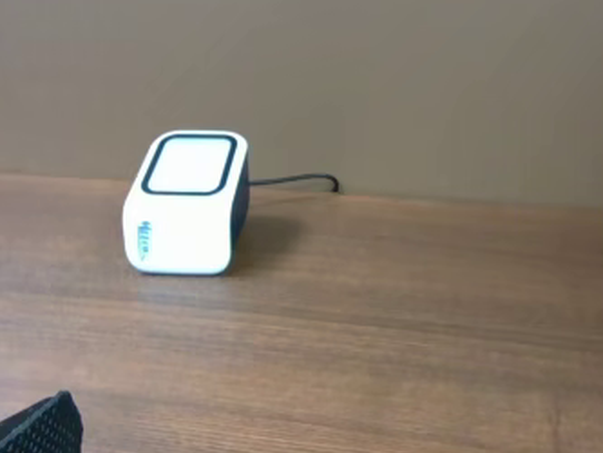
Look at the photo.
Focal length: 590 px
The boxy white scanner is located 413 millimeters from the end effector's fingertips.
